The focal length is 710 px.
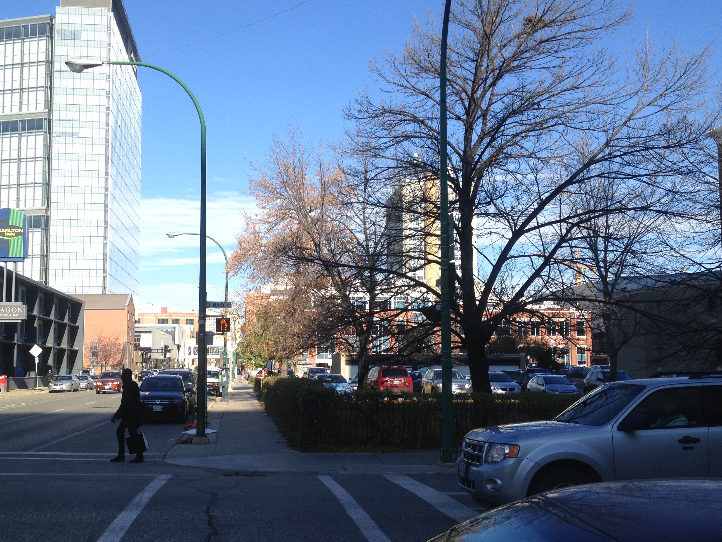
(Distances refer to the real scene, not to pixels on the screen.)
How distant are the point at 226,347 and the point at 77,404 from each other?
11552mm

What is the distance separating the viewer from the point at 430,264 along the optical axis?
19.6m

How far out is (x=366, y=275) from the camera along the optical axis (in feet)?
68.4

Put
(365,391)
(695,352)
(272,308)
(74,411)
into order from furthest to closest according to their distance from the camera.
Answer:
(272,308) > (74,411) > (695,352) > (365,391)

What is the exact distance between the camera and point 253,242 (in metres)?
36.0

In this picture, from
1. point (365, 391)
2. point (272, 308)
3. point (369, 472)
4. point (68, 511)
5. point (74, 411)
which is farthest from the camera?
point (272, 308)

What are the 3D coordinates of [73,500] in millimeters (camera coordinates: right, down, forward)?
(-3890, 3102, 9330)

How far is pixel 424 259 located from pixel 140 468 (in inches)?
337

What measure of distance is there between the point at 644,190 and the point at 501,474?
11.2 meters

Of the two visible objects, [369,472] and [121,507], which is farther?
[369,472]

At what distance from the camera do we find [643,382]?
870 cm

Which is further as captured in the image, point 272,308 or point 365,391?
point 272,308

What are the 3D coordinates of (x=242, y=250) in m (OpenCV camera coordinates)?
(-6.23, -1.06, 37.03)

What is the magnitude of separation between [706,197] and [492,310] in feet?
20.3

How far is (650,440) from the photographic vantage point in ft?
26.8

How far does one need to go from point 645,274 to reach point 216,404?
2594cm

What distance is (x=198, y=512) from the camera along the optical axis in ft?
28.7

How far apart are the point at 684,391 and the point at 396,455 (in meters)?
7.96

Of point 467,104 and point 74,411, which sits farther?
point 74,411

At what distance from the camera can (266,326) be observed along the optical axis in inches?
1504

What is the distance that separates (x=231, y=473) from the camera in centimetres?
1295

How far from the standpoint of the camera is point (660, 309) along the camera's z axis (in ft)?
61.0

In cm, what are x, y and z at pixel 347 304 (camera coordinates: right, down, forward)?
(-38, 95, 2011)
